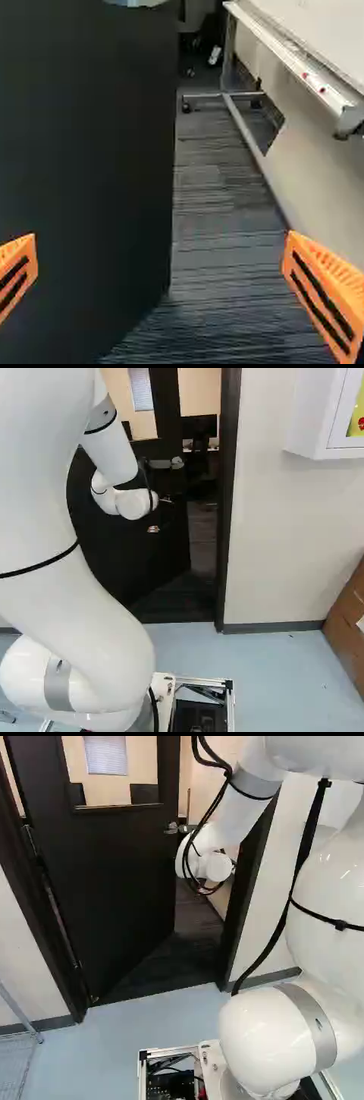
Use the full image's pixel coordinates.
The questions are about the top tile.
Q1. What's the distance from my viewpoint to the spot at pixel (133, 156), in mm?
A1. Approx. 711 millimetres.

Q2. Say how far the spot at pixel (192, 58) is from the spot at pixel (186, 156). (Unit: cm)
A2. Approx. 138.2 centimetres.

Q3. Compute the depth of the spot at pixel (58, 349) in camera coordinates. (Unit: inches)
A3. Approx. 31.9 inches.

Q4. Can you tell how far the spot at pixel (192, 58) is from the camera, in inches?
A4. Approx. 111.9 inches.

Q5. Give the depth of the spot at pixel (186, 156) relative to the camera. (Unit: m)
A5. Approx. 1.821 metres.

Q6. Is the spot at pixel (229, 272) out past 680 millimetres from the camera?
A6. Yes.

